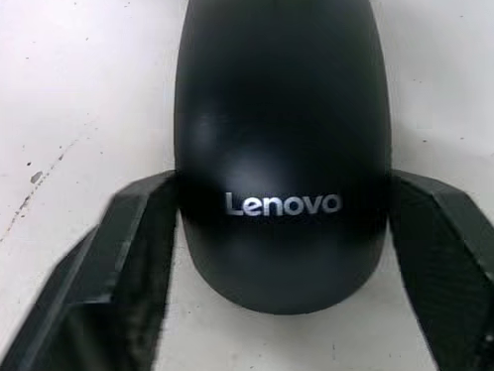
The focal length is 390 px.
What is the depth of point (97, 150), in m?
0.120
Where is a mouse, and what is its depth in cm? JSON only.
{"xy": [283, 148], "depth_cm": 8.9}
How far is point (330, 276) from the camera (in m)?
0.092
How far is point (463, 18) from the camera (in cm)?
12.1
